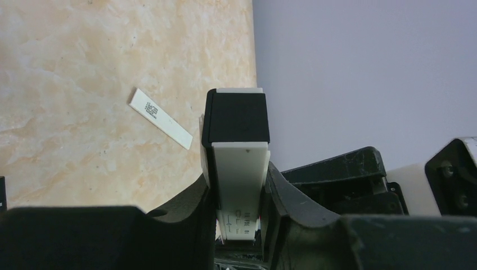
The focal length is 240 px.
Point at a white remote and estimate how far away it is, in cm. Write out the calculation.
Pixel: (236, 120)
Endpoints: (202, 164), (268, 164)
Apparent span = 268 − 202 = 66 px
Real span ≈ 2.4 cm
Distance = focal length × real span / apparent span = 240 × 2.4 / 66 = 8.7 cm
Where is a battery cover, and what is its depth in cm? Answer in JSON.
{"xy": [160, 118], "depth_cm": 37.6}
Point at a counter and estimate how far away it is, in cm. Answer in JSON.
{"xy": [85, 67], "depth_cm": 27.1}
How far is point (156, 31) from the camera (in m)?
0.373
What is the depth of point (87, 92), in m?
0.274
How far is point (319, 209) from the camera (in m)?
0.077
